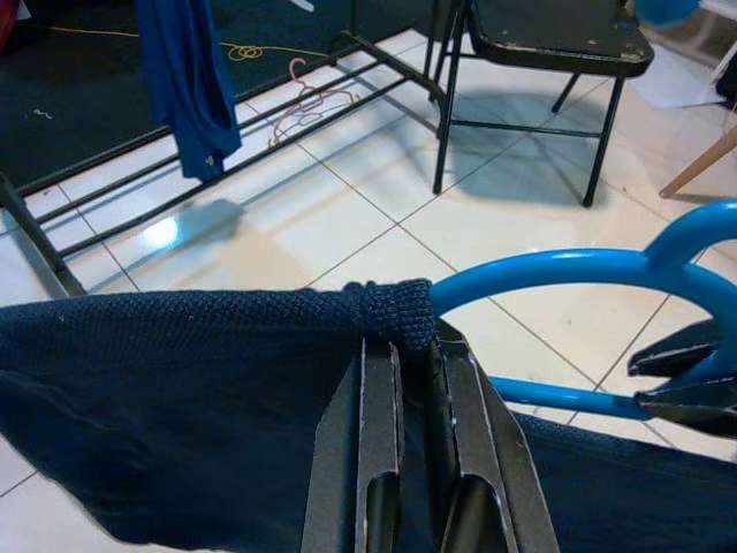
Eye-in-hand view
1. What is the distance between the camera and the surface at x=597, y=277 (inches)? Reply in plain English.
About 3.7 inches.
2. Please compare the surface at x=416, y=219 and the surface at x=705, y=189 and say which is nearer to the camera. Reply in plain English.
The surface at x=416, y=219, I think.
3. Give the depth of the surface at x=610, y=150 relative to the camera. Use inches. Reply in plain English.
53.2 inches, roughly.
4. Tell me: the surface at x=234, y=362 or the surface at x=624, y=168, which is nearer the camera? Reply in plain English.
It looks like the surface at x=234, y=362 is nearer.
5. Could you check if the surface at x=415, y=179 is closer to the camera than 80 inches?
yep
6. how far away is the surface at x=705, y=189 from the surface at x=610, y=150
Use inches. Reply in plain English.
About 10.8 inches.
